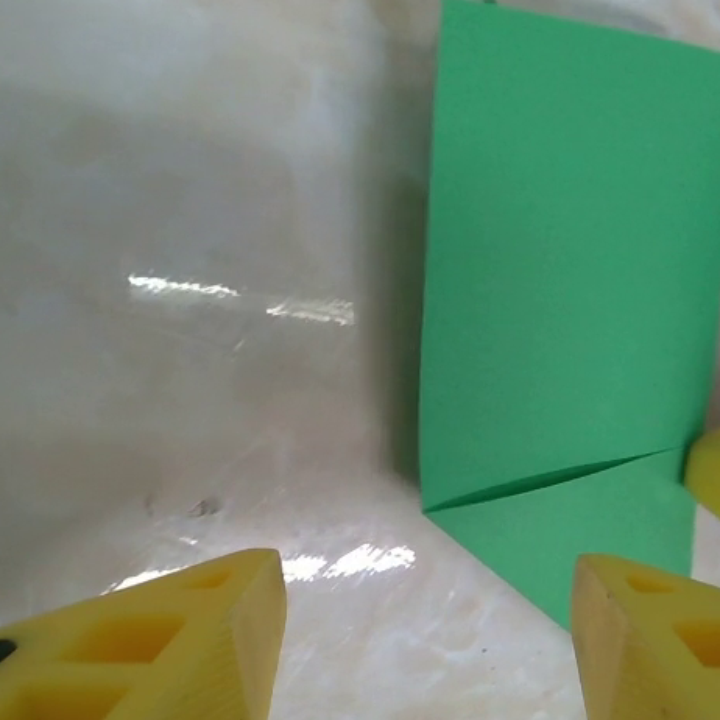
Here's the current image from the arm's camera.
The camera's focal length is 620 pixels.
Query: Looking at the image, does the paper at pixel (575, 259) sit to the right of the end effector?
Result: Yes.
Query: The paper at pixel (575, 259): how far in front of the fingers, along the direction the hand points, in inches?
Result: 2.8 inches.
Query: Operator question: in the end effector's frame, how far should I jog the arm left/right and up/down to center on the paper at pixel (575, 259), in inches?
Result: 1.3 inches to the right, 1.2 inches up.
